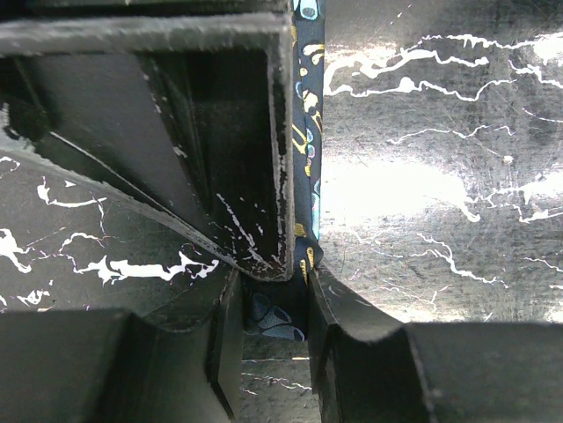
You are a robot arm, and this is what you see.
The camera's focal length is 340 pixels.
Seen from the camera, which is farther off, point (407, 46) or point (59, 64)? point (407, 46)
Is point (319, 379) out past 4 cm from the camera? yes
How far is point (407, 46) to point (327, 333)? roughly 14.5 cm
